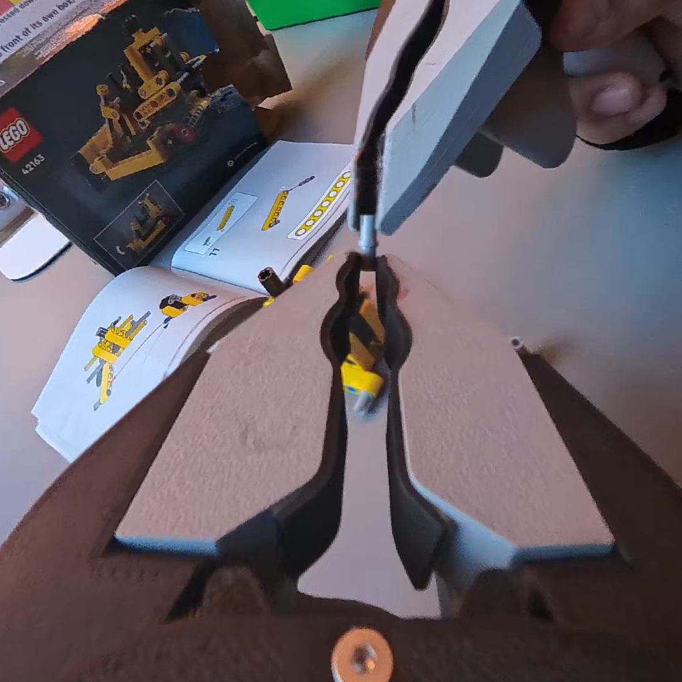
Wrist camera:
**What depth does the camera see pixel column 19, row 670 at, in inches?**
About 2.3 in

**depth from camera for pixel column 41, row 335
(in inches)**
About 13.7 in

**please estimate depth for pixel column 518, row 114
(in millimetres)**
About 143 mm

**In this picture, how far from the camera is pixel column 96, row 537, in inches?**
About 2.7 in

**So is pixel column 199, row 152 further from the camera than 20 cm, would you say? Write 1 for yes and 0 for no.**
1

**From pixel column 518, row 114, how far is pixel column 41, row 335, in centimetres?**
About 32.6 cm

